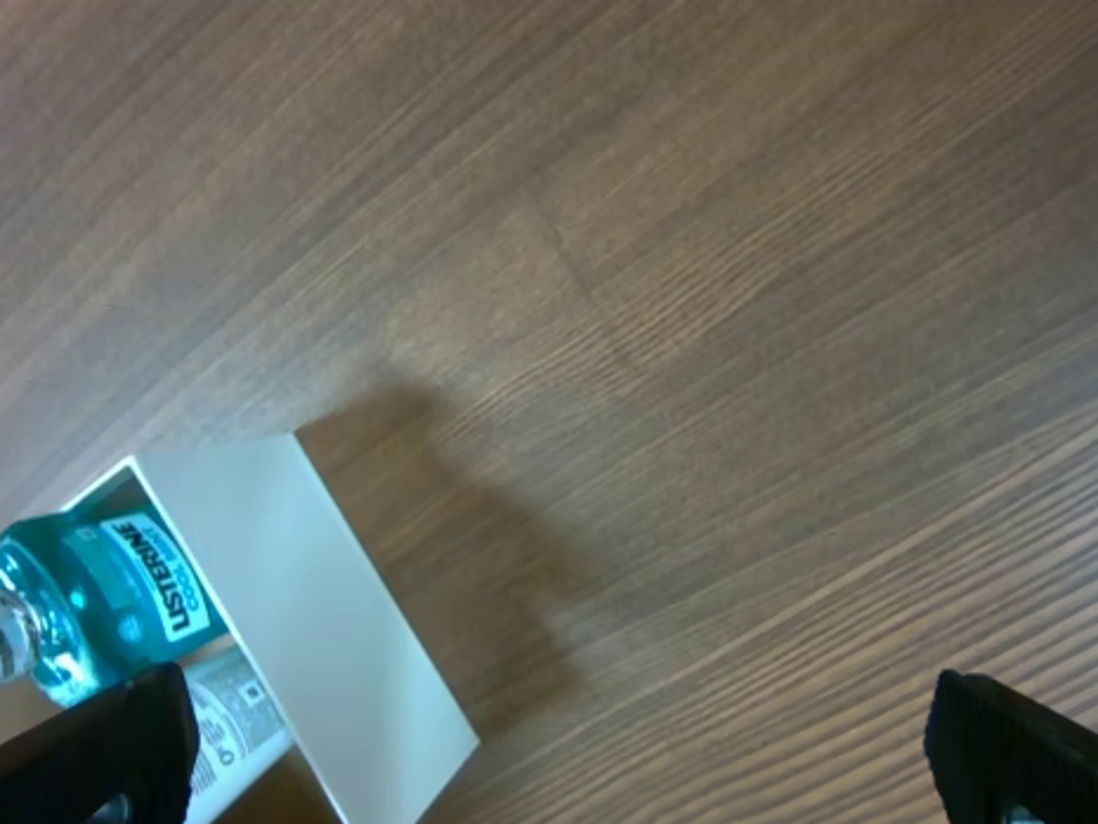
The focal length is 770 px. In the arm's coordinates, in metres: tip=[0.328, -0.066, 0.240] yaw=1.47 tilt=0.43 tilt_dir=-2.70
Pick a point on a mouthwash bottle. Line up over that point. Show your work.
Mouthwash bottle: at (86, 610)
Where the gripper would land: (715, 468)
Offset right in the image ≈ -0.212 m
Offset up in the image ≈ -0.044 m
Image right, in the arm's axes = (cos(yaw), sin(yaw)) = (cos(1.47), sin(1.47)) = (0.101, 0.995)
Image up, in the arm's axes = (-sin(yaw), cos(yaw)) = (-0.995, 0.101)
Move = offset right * image right + offset up * image up = -0.212 * (0.101, 0.995) + (-0.044) * (-0.995, 0.101) = (0.022, -0.215) m
Target = tip + move = (0.328, -0.066) + (0.022, -0.215) = (0.350, -0.281) m
Length of the move = sqrt(0.022^2 + (-0.215)^2) = 0.216 m
Already lined up (within 0.02 m)? 0.216 >= 0.02, so no
